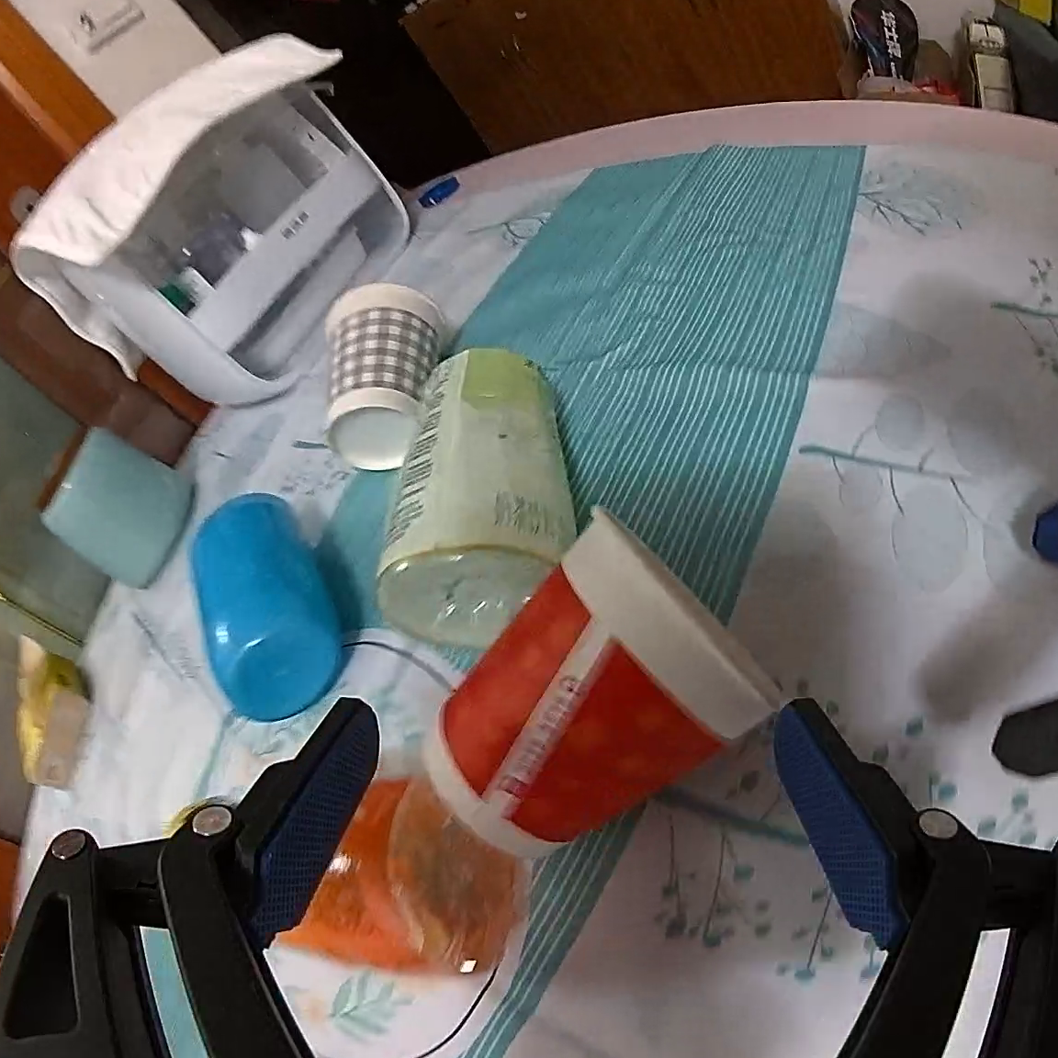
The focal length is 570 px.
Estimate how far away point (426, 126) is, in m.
1.563
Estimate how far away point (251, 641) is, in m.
0.199
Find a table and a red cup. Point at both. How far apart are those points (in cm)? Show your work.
Table: pixel (942, 235), depth ≈ 20.7 cm
Red cup: pixel (593, 714), depth ≈ 11.4 cm
Gap across the image ≈ 26.9 cm
Depth gap = 20.7 − 11.4 = 9.3 cm
Straight-line distance = √(gap across the image² + depth gap²) = √(26.9² + 9.3²) = 28.5 cm
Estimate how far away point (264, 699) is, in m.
0.212
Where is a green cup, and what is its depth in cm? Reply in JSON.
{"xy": [481, 476], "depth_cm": 17.1}
